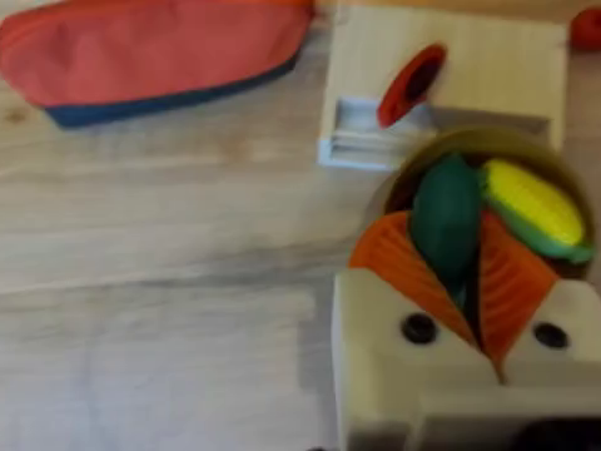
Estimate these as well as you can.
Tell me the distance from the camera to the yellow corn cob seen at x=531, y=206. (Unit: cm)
30.4
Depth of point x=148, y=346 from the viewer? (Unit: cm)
36.7
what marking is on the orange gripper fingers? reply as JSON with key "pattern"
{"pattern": "ribbed lines"}
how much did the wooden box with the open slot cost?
can't tell from the photo
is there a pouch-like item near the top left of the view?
yes, there is
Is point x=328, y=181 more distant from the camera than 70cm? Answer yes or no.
No.
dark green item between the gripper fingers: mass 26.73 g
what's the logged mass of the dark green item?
Its logged mass is 26.73 g.
